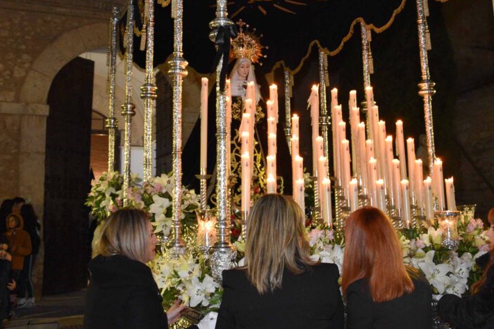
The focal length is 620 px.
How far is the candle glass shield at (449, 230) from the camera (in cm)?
441.4
